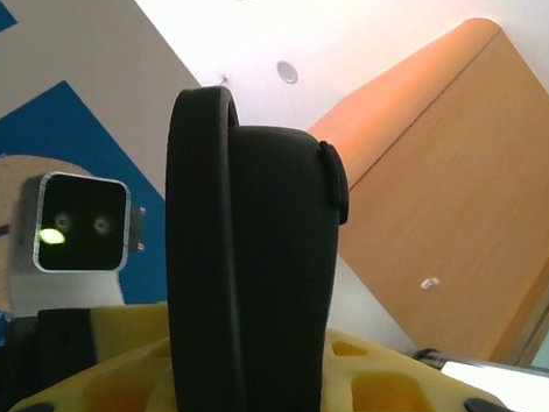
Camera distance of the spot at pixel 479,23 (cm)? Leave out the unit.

150.9

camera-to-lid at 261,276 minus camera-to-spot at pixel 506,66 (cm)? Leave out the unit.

-143.7

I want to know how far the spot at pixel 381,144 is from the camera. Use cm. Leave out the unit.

124.9

